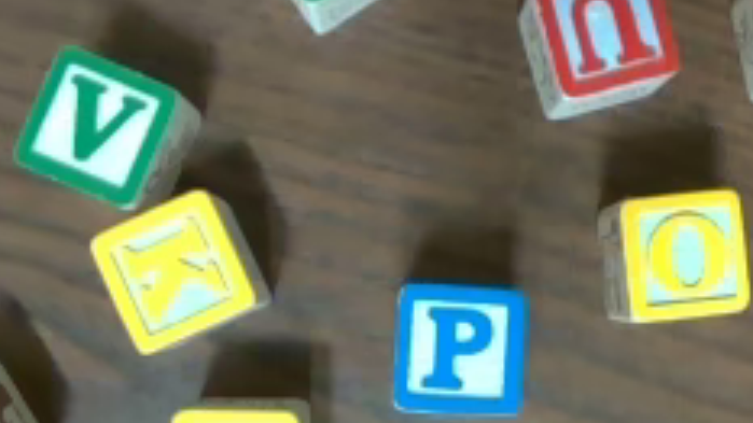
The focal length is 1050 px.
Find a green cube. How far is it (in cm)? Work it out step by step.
Location: (111, 130)
Edge pixels: (37, 100), (179, 163)
Apparent span = sqrt((179 - 37)^2 + (163 - 100)^2) = 155 px
True span ≈ 3.5 cm
Distance from the camera = focal length * true span / apparent span = 1050 * 3.5 / 155 = 23.7 cm
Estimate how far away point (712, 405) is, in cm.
28.3
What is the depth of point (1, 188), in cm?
27.1
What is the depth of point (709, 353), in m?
0.283
